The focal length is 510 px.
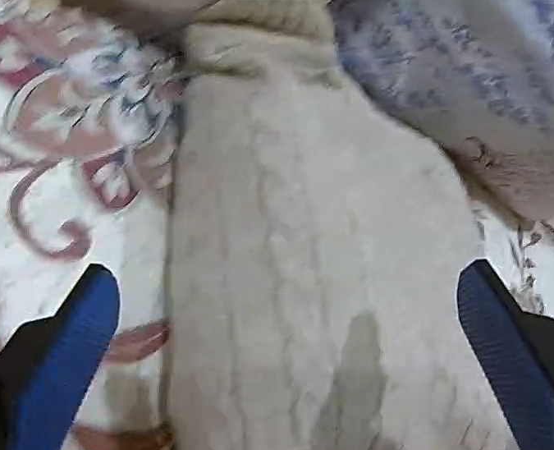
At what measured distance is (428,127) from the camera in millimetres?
316

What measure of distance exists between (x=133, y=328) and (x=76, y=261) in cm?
3.6

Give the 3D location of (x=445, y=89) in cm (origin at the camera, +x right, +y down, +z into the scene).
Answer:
(10.0, -7.8, 28.0)

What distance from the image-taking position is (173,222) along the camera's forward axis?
20.1cm

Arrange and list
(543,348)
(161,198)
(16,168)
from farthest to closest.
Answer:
(161,198)
(16,168)
(543,348)

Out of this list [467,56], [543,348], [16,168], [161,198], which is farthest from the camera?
[467,56]

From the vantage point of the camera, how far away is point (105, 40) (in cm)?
19.2

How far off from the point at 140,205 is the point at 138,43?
7.4 centimetres

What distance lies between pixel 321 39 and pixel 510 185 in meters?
0.228

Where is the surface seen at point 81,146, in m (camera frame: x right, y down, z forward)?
(-0.073, -0.027, 0.176)

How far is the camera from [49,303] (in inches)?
6.13

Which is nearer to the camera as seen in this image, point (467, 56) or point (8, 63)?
point (8, 63)

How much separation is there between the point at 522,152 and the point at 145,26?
0.266 meters

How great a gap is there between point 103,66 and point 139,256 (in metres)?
0.078

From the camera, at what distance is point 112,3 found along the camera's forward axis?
0.639 feet

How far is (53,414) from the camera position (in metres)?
0.077

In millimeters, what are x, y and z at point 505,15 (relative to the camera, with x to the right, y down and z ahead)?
(118, -104, 224)

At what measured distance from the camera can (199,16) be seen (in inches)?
8.11

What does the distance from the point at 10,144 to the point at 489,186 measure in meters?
0.347

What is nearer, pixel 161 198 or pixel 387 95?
pixel 161 198

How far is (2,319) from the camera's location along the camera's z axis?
0.142m

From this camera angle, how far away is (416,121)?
1.022ft

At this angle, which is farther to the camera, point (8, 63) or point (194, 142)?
point (194, 142)
